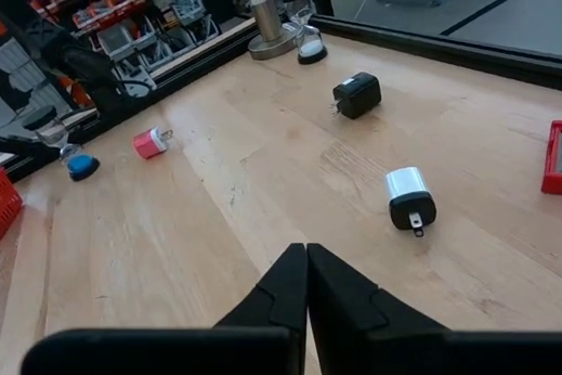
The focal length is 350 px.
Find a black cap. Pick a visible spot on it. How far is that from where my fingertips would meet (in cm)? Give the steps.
Where the fingertips would meet: at (304, 257), depth: about 10.9 cm
Black cap: at (43, 115), depth: about 45.1 cm
Forward = object depth - fingertip depth = 45.1 - 10.9 = 34.2 cm
Right of the fingertips: about -30.3 cm
Down from the fingertips: about -12.5 cm
Straight-line distance = sqrt(forward^2 + right^2 + down^2) = sqrt(34.2^2 + (-30.3)^2 + (-12.5)^2) = 47.4 cm
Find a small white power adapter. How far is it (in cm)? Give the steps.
Position in the image: (412, 204)
Edges: (398, 169), (421, 237)
Span in pixels = sqrt((421 - 398)^2 + (237 - 169)^2) = 72 px
True span: about 5.1 cm
Distance from the camera = focal length * true span / span in pixels = 350 * 5.1 / 72 = 24.8 cm
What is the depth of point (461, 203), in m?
0.253
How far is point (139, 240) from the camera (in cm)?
35.5
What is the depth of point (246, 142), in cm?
41.9
